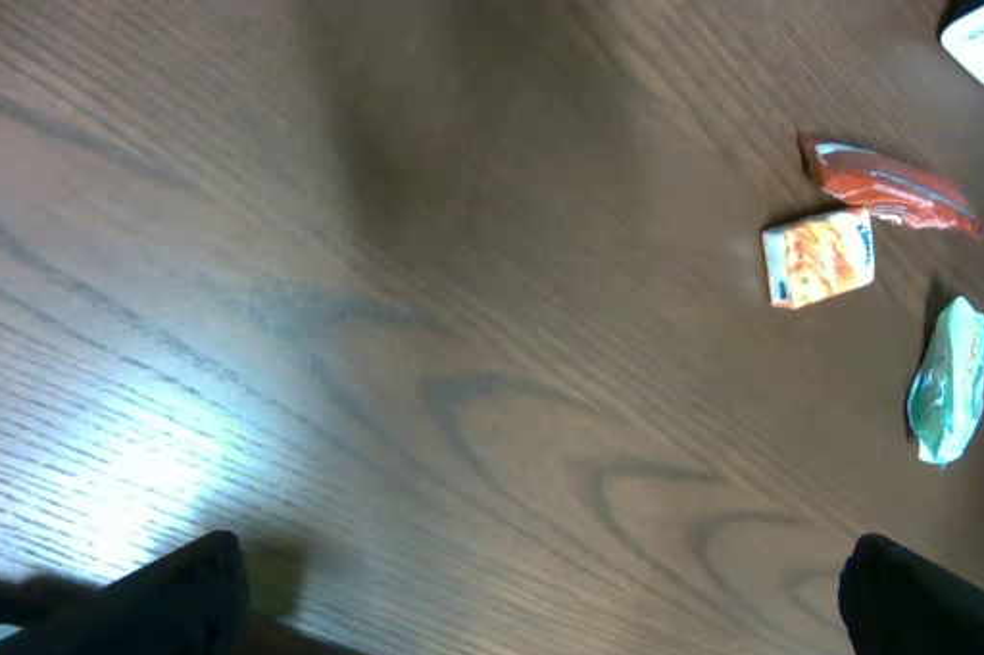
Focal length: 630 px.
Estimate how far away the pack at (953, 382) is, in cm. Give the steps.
Actual span ≈ 12.5 cm
Edge pixels: (923, 459), (981, 312)
Span in pixels = √((981 - 923)² + (459 - 312)²) = 158 px
Distance from the camera = focal length × actual span / span in pixels = 630 × 12.5 / 158 = 49.8 cm
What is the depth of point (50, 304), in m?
0.281
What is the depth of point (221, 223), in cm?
30.3
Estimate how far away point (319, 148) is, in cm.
31.5
